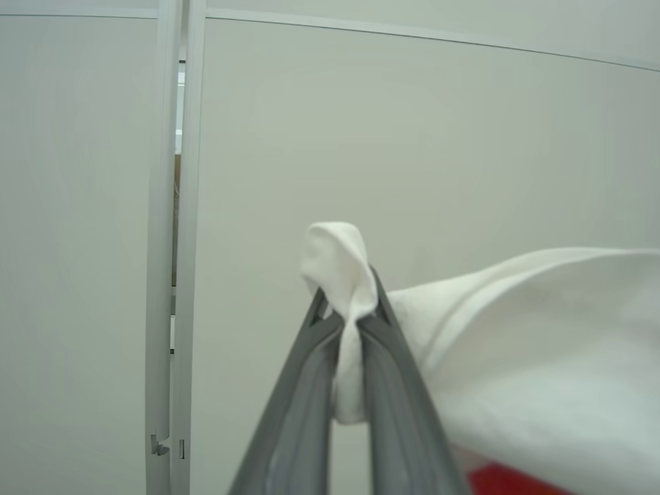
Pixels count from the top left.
(1) What depth would a depth sensor at the camera report for the spot at 135,410? Measure in cm. Roughly is fine. Format: JSON
Solution: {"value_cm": 60}
(2) What's the distance from my viewpoint to the spot at 165,361? Measure in cm. Roughly is fine. Format: JSON
Solution: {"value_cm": 61}
(3) Give the 3D distance separating the spot at 454,241 and the spot at 130,210. Measure in cm. Roughly is fine. Format: JSON
Solution: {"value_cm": 59}
